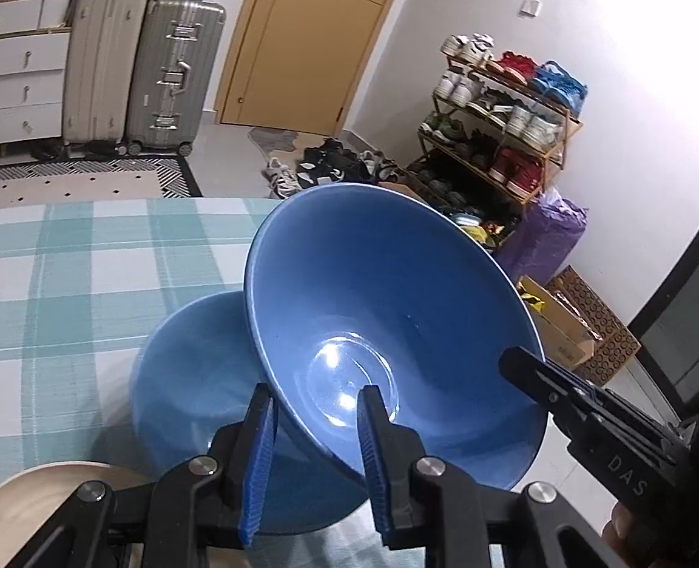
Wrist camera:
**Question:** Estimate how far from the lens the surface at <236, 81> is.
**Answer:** 226.8 cm

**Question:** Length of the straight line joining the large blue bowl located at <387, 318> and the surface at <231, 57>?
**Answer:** 258.0 cm

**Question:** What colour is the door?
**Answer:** Light brown

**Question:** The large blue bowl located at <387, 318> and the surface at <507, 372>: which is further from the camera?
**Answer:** the large blue bowl located at <387, 318>

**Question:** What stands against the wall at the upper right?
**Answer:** It is a rack filled with shoes.

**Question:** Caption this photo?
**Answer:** A black gripper holds a blue bowl over another bowl on a checked tablecloth.

